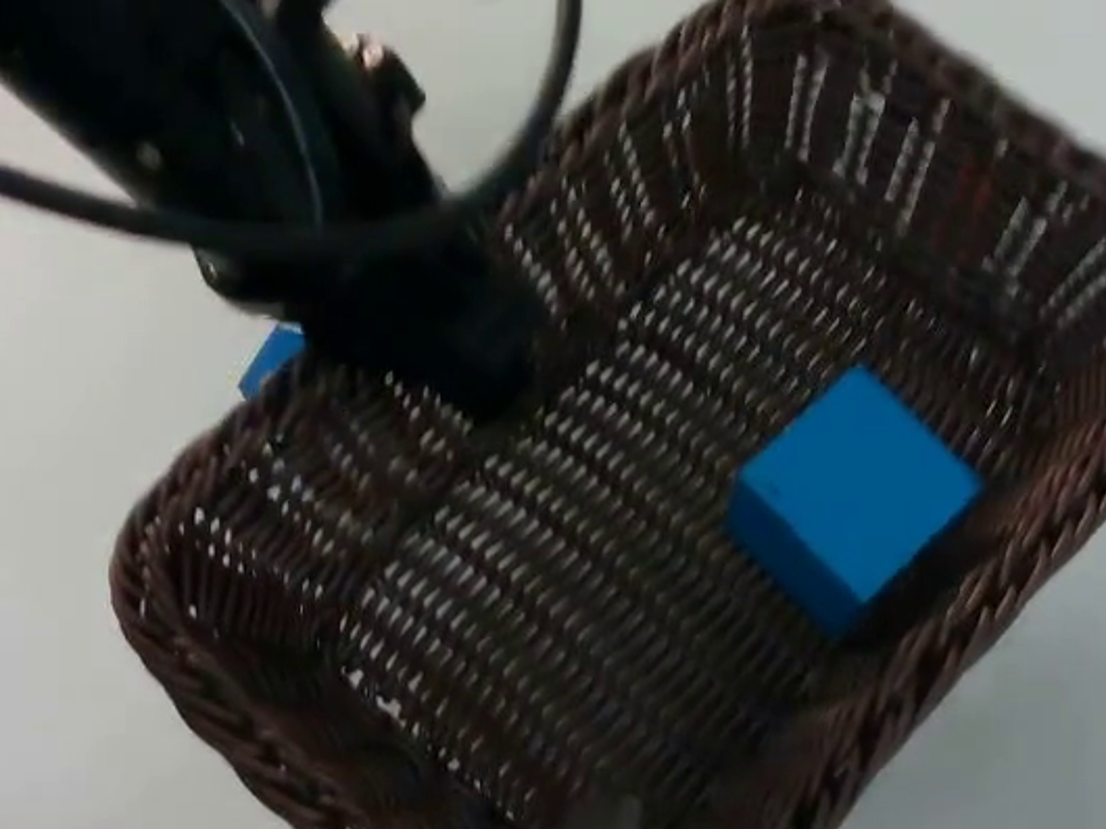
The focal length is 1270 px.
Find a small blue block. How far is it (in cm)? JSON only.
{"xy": [856, 485], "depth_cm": 38.2}
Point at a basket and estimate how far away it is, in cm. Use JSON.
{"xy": [439, 627], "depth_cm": 42.6}
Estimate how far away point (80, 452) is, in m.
0.466
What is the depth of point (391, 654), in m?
0.422
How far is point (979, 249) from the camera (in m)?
0.443
